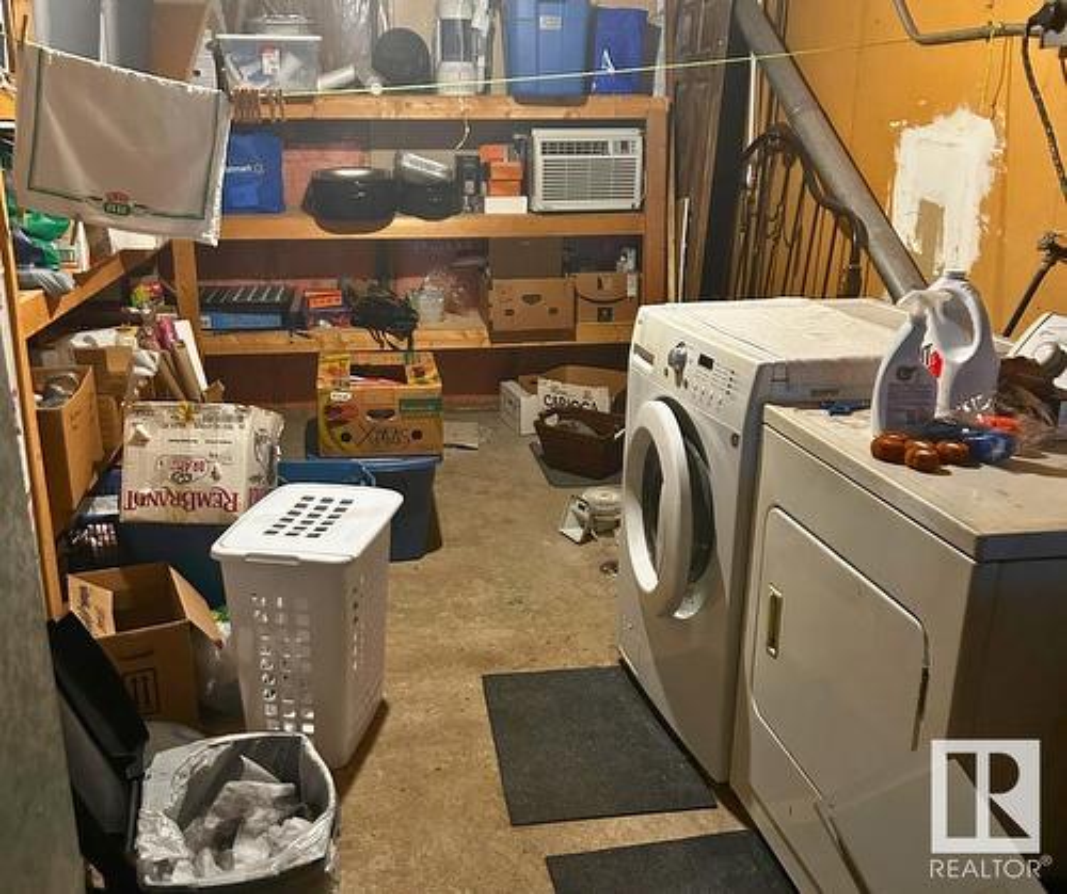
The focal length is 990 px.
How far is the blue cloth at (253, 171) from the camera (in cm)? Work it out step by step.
Edges: (253, 127), (253, 214)
Real size ≈ 35.2 cm
Size in the image = 214 − 127 = 87 px
Distance from the camera = focal length × real size / size in the image = 990 × 35.2 / 87 = 400.6 cm
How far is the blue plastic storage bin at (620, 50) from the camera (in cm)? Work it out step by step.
Edges: (622, 7), (619, 95)
Real size ≈ 36.6 cm
Size in the image = √((622 − 619)² + (95 − 7)²) = 88 px
Distance from the camera = focal length × real size / size in the image = 990 × 36.6 / 88 = 411.8 cm
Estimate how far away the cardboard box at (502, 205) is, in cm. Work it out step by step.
Edges: (483, 205), (527, 205)
Real size ≈ 18.6 cm
Size in the image = 527 − 483 = 44 px
Distance from the camera = focal length × real size / size in the image = 990 × 18.6 / 44 = 418.5 cm
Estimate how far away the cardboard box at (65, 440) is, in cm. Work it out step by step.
Edges: (42, 367), (62, 531)
Real size ≈ 38.1 cm
Size in the image = √((62 − 42)² + (531 − 367)²) = 165 px
Distance from the camera = focal length × real size / size in the image = 990 × 38.1 / 165 = 228.6 cm
